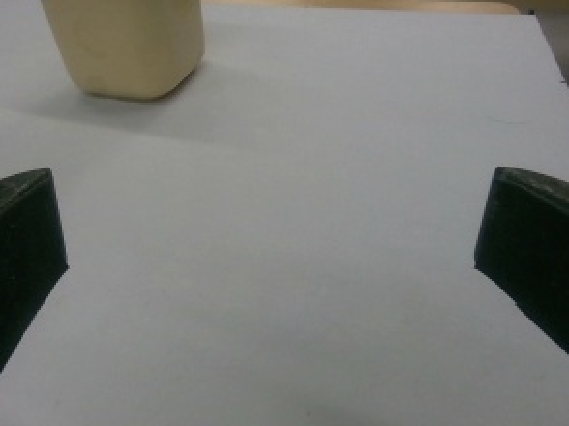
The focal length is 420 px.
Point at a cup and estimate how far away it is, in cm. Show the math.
Location: (122, 28)
Opposite edges: (53, 30), (202, 30)
Apparent size = 202 - 53 = 149 px
Physical size ≈ 9.8 cm
Depth = focal length · physical size / apparent size = 420 · 9.8 / 149 = 27.6 cm
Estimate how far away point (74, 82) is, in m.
0.297
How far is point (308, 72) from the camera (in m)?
0.304
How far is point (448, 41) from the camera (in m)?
0.325
